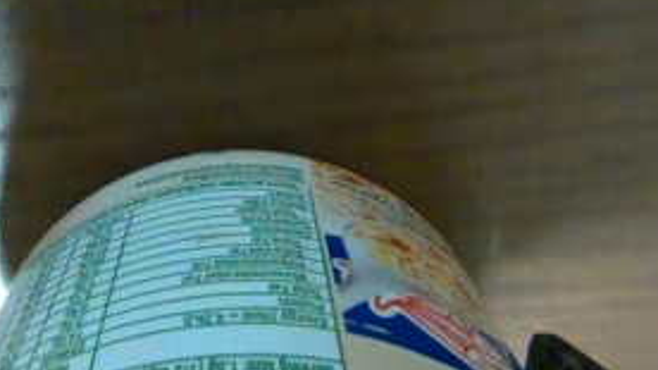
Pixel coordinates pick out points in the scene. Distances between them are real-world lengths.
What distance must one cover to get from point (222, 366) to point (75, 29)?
0.050 m

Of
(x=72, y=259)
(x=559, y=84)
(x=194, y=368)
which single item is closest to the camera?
(x=194, y=368)

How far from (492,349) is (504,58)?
3.9 centimetres

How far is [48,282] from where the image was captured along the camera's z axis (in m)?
0.084

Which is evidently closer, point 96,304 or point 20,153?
point 96,304

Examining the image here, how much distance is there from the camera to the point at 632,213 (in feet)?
0.382

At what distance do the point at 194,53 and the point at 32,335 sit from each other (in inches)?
1.60

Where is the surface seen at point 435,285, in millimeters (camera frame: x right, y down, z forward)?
(11, 11, 88)

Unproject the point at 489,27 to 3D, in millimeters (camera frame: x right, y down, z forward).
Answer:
(20, -20, 101)

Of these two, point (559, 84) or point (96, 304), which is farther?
point (559, 84)

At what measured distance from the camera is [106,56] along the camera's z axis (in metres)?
0.095

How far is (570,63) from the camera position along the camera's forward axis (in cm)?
10.5

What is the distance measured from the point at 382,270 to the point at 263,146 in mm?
29

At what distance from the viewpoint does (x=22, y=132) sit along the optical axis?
98mm

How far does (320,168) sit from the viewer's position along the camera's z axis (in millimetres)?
101

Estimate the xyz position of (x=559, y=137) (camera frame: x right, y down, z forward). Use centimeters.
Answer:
(3.1, -0.7, 11.0)

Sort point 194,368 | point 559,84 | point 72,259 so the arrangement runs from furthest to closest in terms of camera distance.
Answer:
1. point 559,84
2. point 72,259
3. point 194,368

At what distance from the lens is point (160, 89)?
0.098 m

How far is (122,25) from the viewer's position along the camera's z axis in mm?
94

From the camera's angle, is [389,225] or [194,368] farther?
[389,225]

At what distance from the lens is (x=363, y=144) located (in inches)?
4.17

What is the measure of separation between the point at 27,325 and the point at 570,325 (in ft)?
0.267

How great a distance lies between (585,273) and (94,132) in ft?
0.242
